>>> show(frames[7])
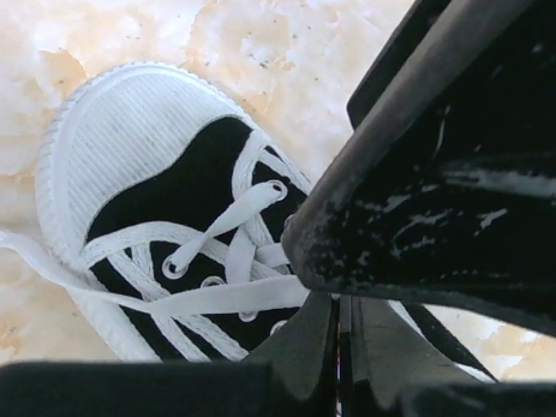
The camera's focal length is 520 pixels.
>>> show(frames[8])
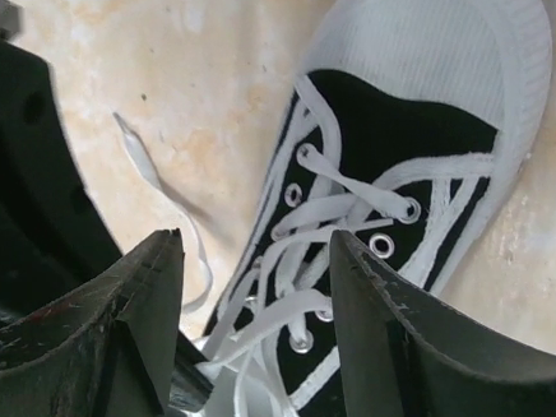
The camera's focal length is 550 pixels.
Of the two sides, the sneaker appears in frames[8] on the right.
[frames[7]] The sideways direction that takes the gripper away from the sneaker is right.
